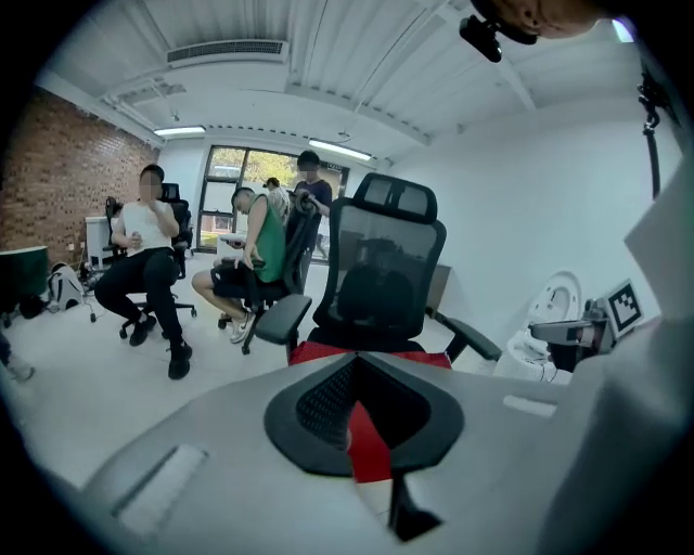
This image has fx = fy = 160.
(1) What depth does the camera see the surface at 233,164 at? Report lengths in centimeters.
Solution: approximately 277.2cm
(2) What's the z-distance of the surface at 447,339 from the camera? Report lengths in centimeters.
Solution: approximately 145.0cm
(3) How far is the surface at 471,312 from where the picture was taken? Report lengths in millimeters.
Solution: approximately 1537mm
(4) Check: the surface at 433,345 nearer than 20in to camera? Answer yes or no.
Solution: no
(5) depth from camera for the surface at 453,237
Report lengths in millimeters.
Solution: approximately 1836mm
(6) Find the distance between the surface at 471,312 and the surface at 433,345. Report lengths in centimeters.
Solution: approximately 64.0cm
